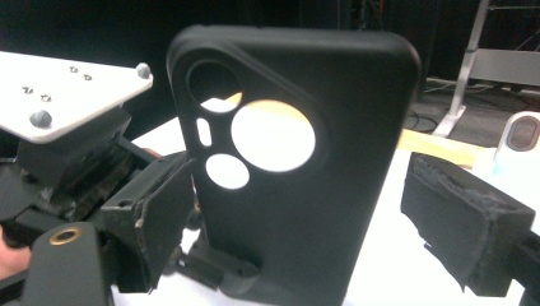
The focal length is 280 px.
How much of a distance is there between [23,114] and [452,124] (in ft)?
5.880

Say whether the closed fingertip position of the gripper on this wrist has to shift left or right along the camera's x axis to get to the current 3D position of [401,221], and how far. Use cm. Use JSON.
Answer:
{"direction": "right", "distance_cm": 14.7}

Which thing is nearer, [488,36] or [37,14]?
[37,14]

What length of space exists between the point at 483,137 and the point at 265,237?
1711mm

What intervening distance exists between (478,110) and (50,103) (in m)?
2.025

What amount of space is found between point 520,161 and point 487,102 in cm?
181.9

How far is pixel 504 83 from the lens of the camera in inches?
67.66

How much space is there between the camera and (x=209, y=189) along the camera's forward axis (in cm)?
13.1

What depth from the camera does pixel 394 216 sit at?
332mm

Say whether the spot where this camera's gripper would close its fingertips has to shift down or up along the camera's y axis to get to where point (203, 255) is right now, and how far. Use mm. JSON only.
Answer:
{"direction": "down", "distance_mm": 47}

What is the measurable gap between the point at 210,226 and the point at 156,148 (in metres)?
0.438

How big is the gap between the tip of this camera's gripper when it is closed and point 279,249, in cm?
5.1

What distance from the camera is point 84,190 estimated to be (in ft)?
0.480

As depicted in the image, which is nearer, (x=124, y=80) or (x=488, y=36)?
(x=124, y=80)

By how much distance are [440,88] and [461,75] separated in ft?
1.502

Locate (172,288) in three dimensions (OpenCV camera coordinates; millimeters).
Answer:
(-104, 146, 295)

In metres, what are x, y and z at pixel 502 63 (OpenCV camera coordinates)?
(1.120, -0.428, 1.321)

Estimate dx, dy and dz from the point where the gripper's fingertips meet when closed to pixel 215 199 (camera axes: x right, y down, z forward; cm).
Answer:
(-3.5, 1.6, 2.1)

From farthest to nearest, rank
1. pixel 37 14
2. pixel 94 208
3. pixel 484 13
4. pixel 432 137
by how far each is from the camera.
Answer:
pixel 484 13 → pixel 37 14 → pixel 432 137 → pixel 94 208

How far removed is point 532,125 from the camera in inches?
9.56

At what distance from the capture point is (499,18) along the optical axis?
4.368ft

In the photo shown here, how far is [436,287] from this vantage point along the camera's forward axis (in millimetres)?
259

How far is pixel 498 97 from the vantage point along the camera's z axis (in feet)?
5.564

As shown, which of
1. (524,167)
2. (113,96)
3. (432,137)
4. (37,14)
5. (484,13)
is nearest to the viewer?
(113,96)

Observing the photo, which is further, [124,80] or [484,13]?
[484,13]

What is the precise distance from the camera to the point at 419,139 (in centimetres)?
48.3

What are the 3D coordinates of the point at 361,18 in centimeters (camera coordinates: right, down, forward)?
(61.0, -89.1, 183.5)
